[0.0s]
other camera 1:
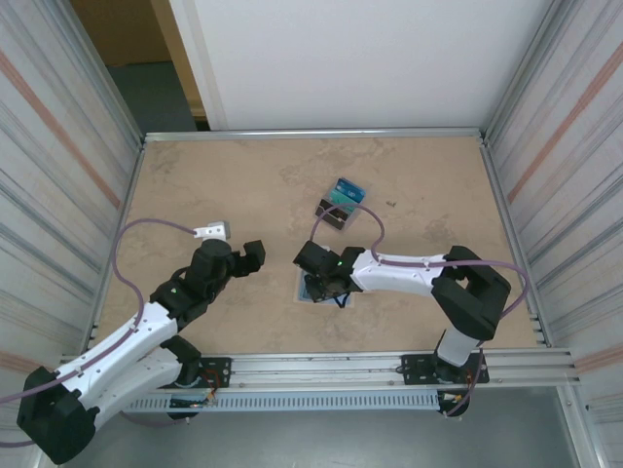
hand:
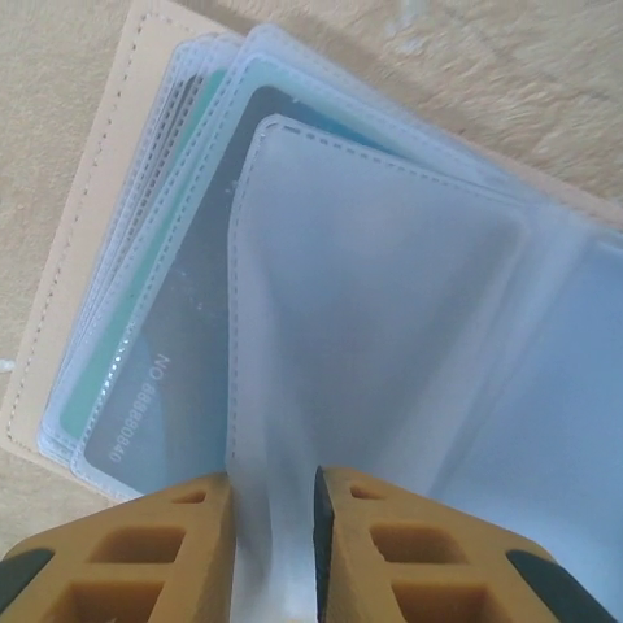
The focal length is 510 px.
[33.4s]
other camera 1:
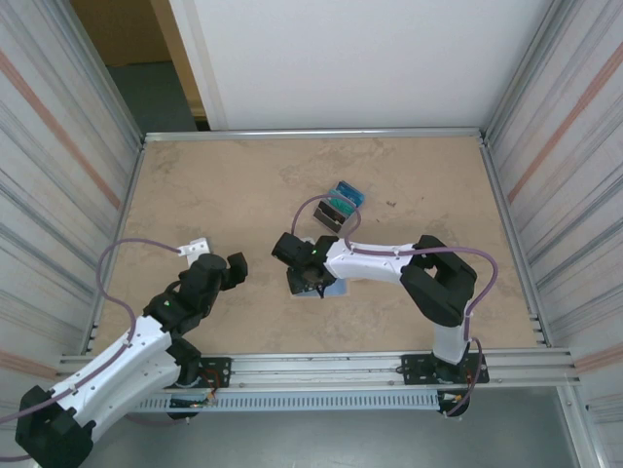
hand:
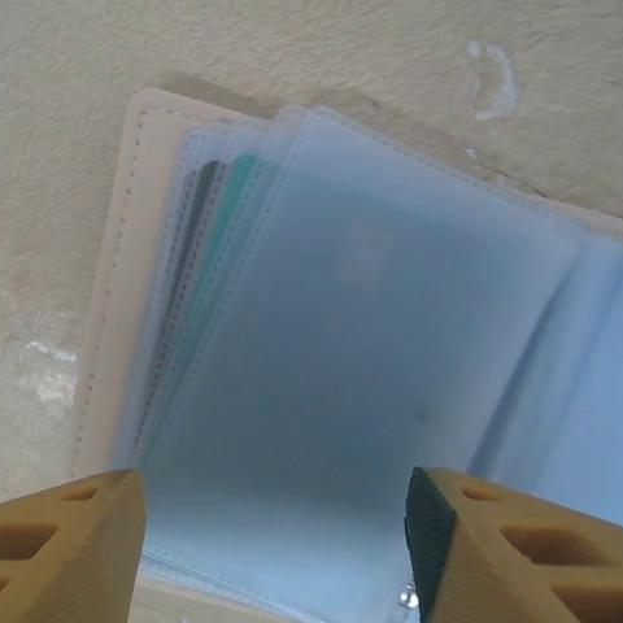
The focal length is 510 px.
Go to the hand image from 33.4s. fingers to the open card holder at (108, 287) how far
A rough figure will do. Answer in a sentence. The Euclidean distance from the gripper fingertips to the open card holder at (108, 287) is 6 cm.
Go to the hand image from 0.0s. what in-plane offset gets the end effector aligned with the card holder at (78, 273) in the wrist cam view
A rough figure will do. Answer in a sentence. To face the card holder at (78, 273) head-on, the hand should translate 5 cm to the left and 3 cm up.
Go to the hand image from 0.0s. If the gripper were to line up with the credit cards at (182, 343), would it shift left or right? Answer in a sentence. With the gripper as reference, the credit cards at (182, 343) sits to the left.
